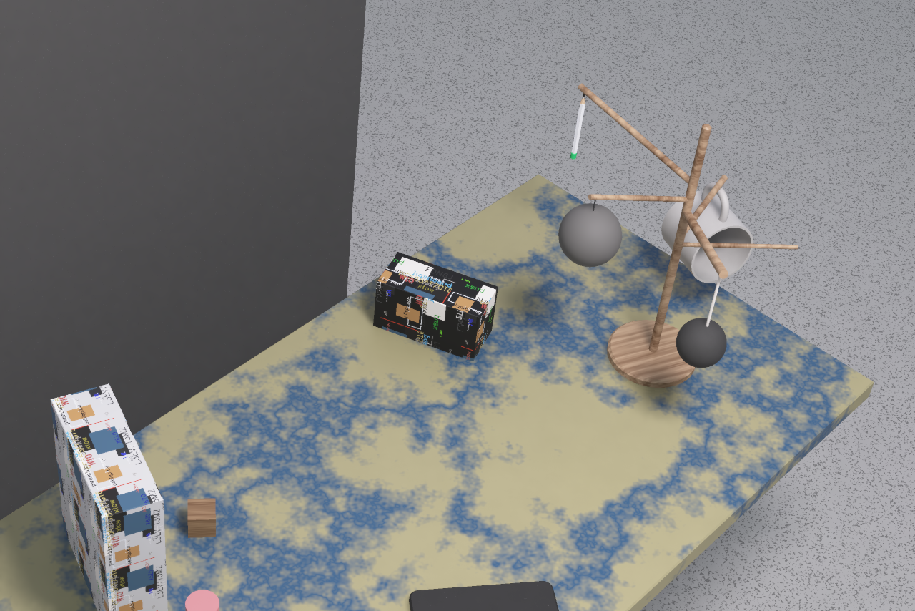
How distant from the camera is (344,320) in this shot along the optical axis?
209.9 cm

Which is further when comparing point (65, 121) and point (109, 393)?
point (65, 121)

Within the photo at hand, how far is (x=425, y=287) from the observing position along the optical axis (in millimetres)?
2044

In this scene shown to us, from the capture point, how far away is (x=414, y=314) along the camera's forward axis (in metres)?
2.055

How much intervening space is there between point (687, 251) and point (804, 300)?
1127 mm

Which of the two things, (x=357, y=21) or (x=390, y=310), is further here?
(x=357, y=21)

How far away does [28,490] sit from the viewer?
2.451 meters

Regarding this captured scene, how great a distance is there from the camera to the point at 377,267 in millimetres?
3096

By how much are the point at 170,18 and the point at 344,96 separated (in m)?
0.440

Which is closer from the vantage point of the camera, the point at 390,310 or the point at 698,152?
the point at 698,152

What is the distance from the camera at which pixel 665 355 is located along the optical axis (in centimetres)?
208.7

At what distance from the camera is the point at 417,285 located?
2.046m

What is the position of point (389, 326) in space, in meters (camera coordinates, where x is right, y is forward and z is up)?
(-0.085, 2.085, -0.026)

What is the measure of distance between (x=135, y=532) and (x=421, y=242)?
5.271 ft

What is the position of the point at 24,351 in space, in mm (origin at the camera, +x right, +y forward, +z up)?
(-592, 2279, -63)

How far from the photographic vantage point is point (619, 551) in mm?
1867

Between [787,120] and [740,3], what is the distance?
45.6cm
